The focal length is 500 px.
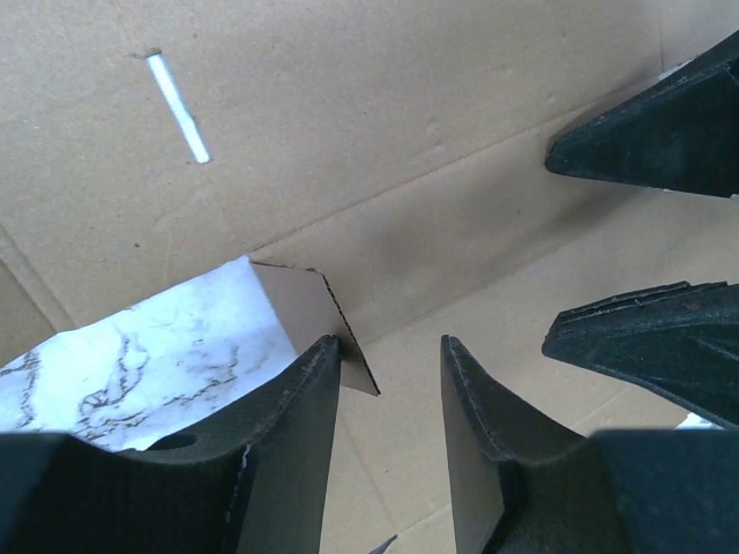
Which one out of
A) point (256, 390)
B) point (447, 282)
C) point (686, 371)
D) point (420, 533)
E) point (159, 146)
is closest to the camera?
point (256, 390)

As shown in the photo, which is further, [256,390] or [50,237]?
[50,237]

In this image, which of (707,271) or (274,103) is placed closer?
(274,103)

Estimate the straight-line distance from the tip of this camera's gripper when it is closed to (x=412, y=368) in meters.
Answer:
0.050

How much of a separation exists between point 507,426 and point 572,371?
167 mm

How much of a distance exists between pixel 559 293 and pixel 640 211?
0.053 metres

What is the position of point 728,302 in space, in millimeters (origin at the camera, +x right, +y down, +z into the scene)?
(80, 6, 104)

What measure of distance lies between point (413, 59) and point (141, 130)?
84mm

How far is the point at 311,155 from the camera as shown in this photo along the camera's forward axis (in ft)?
0.521

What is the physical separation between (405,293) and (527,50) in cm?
9.7

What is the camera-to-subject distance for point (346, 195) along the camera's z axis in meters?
0.166

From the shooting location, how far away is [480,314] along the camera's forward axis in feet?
0.652

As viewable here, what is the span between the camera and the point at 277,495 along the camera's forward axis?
0.073 meters

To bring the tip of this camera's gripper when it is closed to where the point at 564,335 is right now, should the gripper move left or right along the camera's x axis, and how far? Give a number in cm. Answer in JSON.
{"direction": "right", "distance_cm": 4.6}

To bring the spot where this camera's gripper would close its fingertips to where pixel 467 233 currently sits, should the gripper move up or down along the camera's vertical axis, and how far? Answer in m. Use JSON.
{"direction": "up", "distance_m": 0.037}

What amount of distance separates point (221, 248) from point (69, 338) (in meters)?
0.049

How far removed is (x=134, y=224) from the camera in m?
0.148

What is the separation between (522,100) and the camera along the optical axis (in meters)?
0.178

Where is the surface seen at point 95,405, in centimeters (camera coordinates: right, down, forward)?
(-8.4, 4.0, 16.0)

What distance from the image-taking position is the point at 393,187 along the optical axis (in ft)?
0.560

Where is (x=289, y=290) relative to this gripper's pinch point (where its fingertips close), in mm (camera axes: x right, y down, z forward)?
(-31, -16, 12)

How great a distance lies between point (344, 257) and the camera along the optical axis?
0.172m

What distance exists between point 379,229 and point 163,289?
71 millimetres

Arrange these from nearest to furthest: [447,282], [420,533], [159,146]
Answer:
[159,146] < [447,282] < [420,533]

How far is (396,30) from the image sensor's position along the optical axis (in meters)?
0.156

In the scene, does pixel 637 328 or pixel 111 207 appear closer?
pixel 637 328

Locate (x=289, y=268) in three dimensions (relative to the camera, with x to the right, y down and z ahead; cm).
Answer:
(-2.4, -0.3, 15.9)
